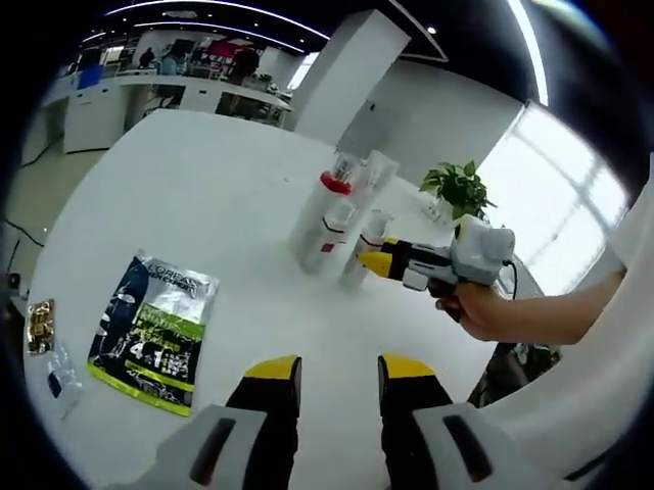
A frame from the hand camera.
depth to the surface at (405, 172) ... 260.4 centimeters
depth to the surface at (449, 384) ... 28.3 centimeters
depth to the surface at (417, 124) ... 236.1 centimeters
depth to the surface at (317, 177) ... 60.3 centimeters
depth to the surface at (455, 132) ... 202.0 centimeters
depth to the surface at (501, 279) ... 105.0 centimeters
